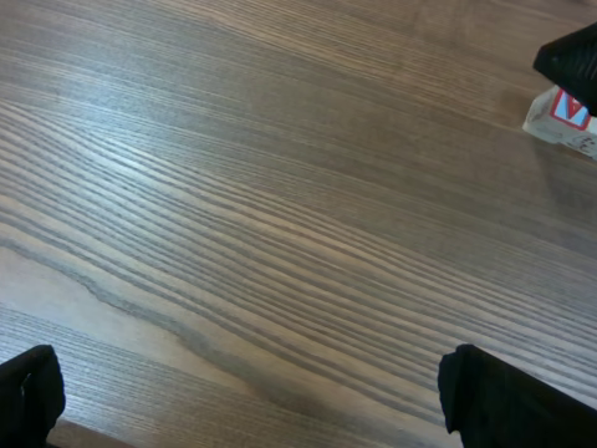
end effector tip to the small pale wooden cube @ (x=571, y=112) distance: 0.334 meters
